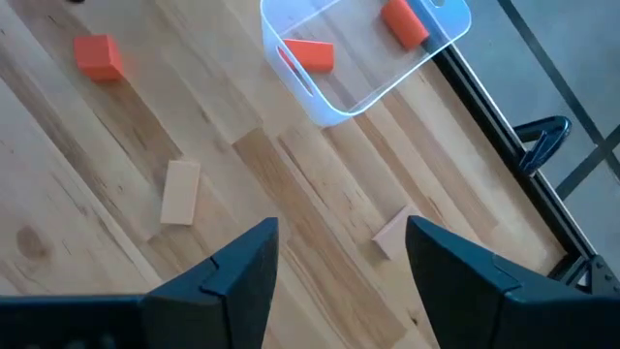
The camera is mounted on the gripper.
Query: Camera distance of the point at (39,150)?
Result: approx. 29.6 centimetres
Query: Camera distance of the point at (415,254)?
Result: approx. 9.7 centimetres
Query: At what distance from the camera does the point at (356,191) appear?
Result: approx. 37.1 centimetres
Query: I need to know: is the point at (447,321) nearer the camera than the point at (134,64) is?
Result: yes
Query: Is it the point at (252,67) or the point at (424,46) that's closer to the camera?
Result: the point at (252,67)
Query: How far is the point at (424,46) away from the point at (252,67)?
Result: approx. 22.7 centimetres
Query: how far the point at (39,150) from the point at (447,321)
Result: approx. 37.1 centimetres
